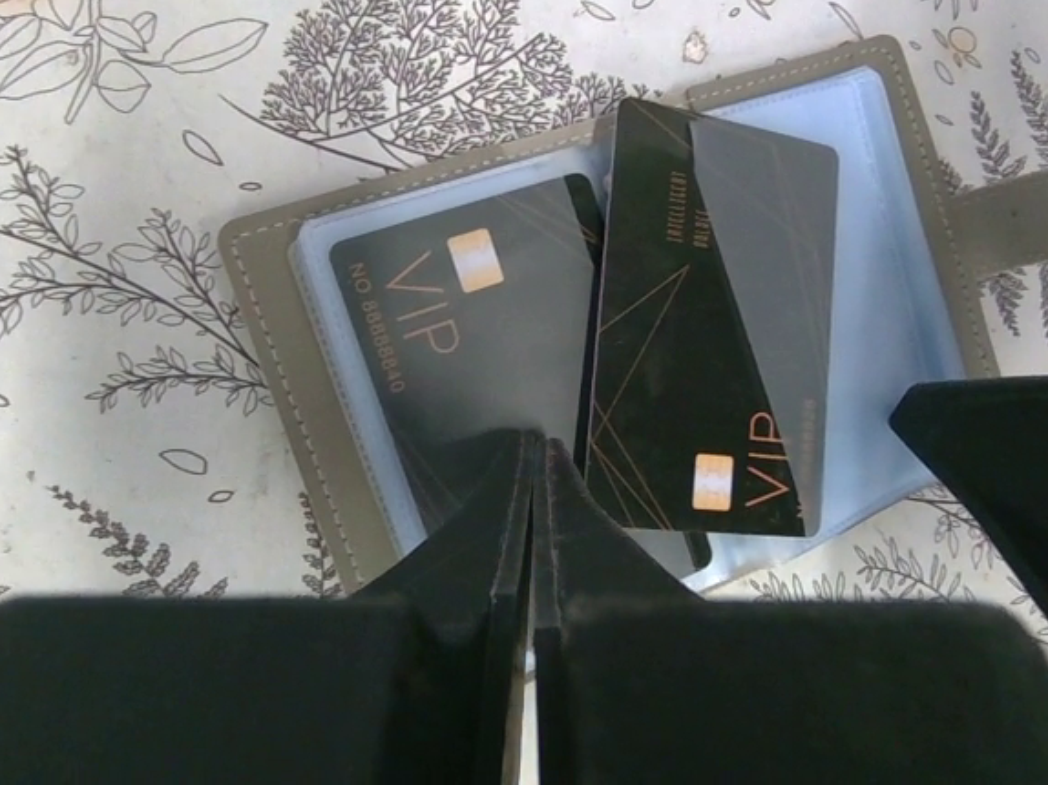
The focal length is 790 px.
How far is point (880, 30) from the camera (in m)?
0.19
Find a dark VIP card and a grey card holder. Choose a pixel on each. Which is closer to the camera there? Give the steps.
Dark VIP card: pixel (718, 238), depth ≈ 16.0 cm
Grey card holder: pixel (928, 238), depth ≈ 18.0 cm
Compare the depths: 16.0 < 18.0
Answer: dark VIP card
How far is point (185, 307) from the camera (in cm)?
14.6
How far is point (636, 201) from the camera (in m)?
0.15
